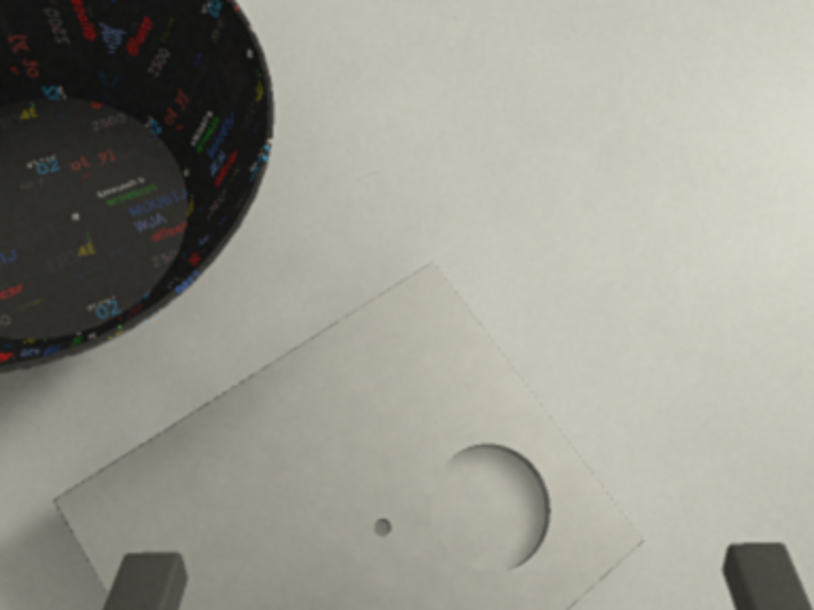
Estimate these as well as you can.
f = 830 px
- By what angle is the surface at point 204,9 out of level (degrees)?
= 70
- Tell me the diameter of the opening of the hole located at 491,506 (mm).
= 35
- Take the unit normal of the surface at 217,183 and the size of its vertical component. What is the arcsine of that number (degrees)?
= 25
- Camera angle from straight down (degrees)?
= 21
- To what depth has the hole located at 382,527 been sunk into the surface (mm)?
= 4
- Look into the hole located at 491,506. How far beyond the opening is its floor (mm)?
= 5
